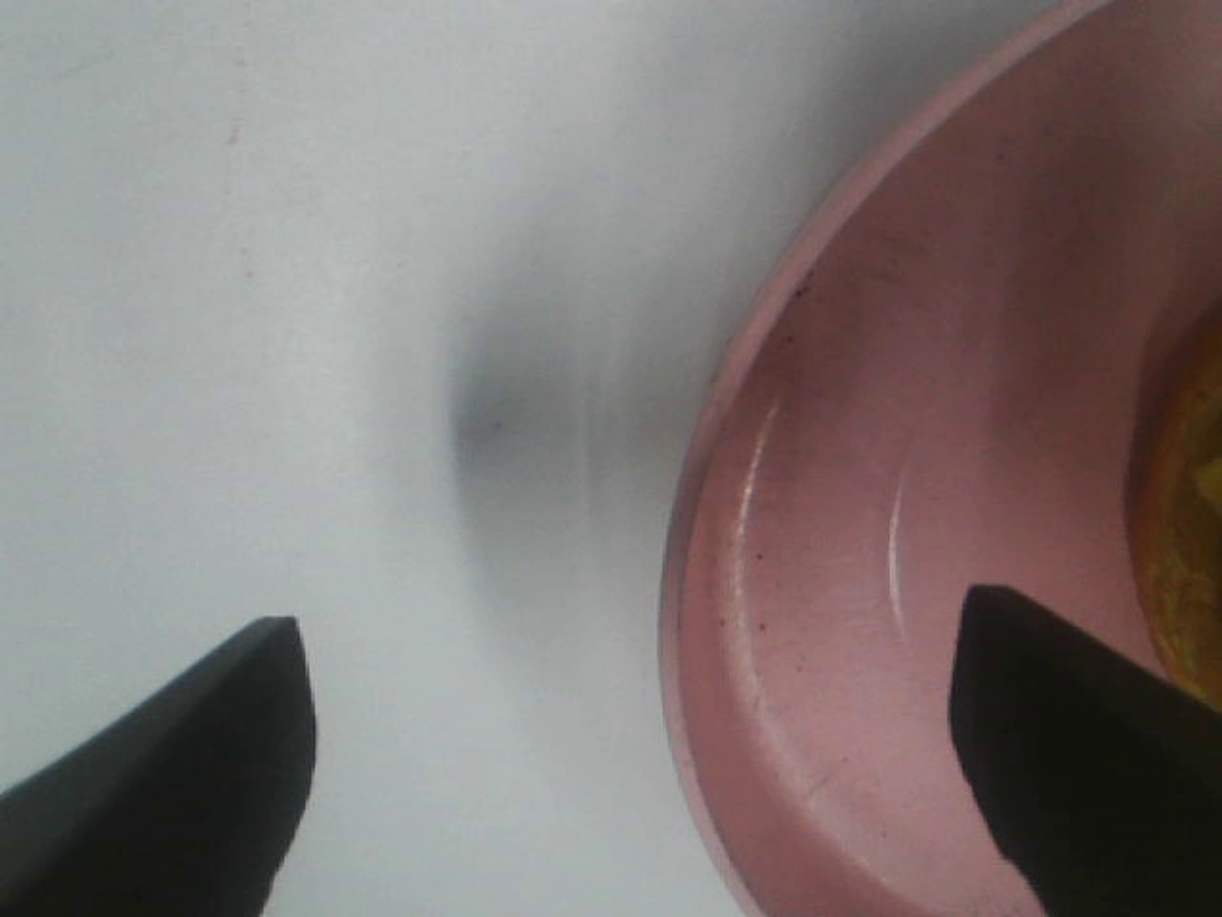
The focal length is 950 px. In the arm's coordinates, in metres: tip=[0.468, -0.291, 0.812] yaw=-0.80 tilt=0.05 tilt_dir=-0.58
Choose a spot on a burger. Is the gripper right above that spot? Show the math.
Burger: pixel (1192, 509)
Spot straight below the gripper: (590, 493)
Gap right in the picture ≈ 0.099 m
Gap up in the picture ≈ 0.004 m
Picture right, in the arm's axes = (cos(yaw), sin(yaw)) = (cos(-0.80), sin(-0.80)) = (0.697, -0.717)
Picture up, in the arm's axes = (-sin(yaw), cos(yaw)) = (0.717, 0.697)
Move = gap right × picture right + gap up × picture up = 0.099 × (0.697, -0.717) + 0.004 × (0.717, 0.697) = (0.072, -0.068) m
New position = tip + move = (0.468, -0.291) + (0.072, -0.068) = (0.540, -0.359) m
Length of the move = √(0.072² + (-0.068)²) = 0.099 m
Lined up (within 0.02 m)? 0.099 ≥ 0.02, so no
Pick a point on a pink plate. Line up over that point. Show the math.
Pink plate: pixel (860, 574)
Spot straight below the gripper: (590, 493)
Gap right in the picture ≈ 0.048 m
Gap up in the picture ≈ -0.013 m
Picture right, in the arm's axes = (cos(yaw), sin(yaw)) = (cos(-0.80), sin(-0.80)) = (0.697, -0.717)
Picture up, in the arm's axes = (-sin(yaw), cos(yaw)) = (0.717, 0.697)
Move = gap right × picture right + gap up × picture up = 0.048 × (0.697, -0.717) + (-0.013) × (0.717, 0.697) = (0.024, -0.043) m
New position = tip + move = (0.468, -0.291) + (0.024, -0.043) = (0.492, -0.334) m
Length of the move = √(0.024² + (-0.043)²) = 0.049 m
Lined up before the move (within 0.02 m)? 0.049 ≥ 0.02, so no
